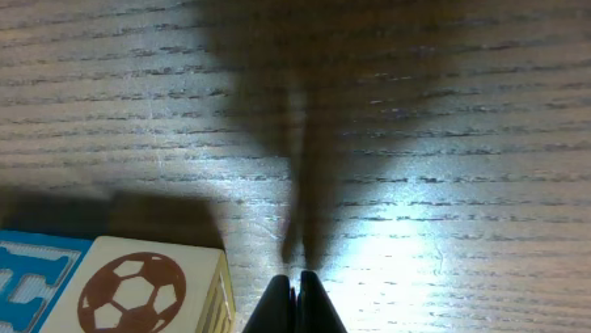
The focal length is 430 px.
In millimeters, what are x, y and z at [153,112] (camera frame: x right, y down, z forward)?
(-25, -10, 76)

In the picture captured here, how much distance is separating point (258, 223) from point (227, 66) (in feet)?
0.120

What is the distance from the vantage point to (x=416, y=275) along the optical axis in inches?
3.73

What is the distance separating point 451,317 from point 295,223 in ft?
0.153

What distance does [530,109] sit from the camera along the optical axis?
0.216ft

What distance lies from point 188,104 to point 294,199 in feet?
0.091

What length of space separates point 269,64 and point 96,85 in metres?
0.031

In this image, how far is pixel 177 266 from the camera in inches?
3.65

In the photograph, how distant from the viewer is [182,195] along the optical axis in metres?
0.088

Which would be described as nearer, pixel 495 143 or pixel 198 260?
pixel 495 143

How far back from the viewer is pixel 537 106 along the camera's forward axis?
66 millimetres

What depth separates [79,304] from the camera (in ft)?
0.283

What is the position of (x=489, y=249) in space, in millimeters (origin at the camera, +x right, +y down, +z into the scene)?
(39, 17, 86)

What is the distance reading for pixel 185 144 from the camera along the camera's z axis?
7.9cm

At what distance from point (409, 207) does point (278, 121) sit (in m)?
0.031

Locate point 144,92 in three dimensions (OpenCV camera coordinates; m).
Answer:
(-0.026, -0.013, 0.073)

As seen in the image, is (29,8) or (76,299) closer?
(29,8)

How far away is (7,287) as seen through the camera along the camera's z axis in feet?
0.298

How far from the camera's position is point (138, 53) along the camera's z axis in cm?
6.8

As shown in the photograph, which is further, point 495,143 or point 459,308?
point 459,308

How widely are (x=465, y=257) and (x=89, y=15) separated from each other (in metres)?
0.083
